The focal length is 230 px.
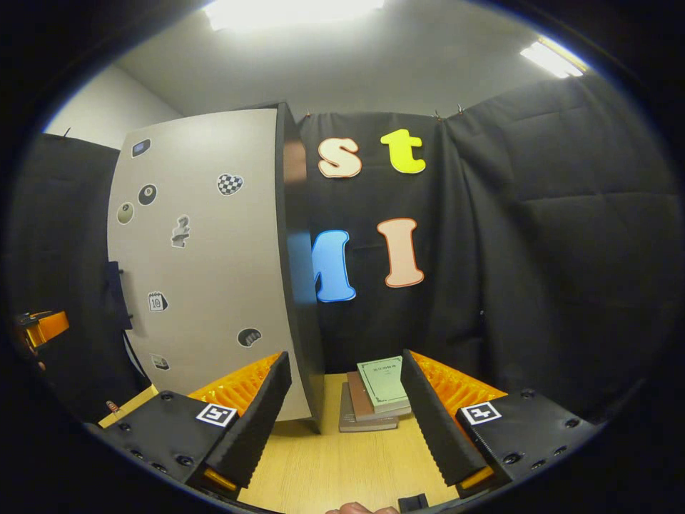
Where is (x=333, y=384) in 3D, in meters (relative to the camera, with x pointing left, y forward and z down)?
(0.033, 0.690, 0.512)

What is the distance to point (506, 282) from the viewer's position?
2.107 feet

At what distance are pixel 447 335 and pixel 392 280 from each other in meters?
0.36

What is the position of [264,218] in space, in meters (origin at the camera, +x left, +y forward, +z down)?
(0.133, 0.367, -0.076)

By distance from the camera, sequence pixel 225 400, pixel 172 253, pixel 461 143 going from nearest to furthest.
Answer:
1. pixel 225 400
2. pixel 172 253
3. pixel 461 143

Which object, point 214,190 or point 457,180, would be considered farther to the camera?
point 457,180

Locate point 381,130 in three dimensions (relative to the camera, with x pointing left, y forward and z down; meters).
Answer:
(-0.188, 0.945, -0.701)

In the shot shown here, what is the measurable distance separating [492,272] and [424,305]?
325mm

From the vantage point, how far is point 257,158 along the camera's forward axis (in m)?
0.36

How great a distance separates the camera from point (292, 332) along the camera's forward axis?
374 millimetres

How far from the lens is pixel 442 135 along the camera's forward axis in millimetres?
927

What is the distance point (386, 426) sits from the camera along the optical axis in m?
0.44

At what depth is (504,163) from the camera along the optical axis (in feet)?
2.09

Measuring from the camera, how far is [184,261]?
1.060ft

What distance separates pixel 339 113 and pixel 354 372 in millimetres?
1276

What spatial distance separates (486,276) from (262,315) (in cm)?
76.9

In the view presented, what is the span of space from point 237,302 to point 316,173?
2.310 ft

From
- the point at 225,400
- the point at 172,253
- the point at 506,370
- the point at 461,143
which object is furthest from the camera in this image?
the point at 461,143

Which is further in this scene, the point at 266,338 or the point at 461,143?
the point at 461,143

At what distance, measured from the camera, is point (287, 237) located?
381 millimetres

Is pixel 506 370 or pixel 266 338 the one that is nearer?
pixel 266 338

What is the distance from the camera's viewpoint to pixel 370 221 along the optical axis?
2.931 ft

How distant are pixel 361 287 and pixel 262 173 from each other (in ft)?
2.07
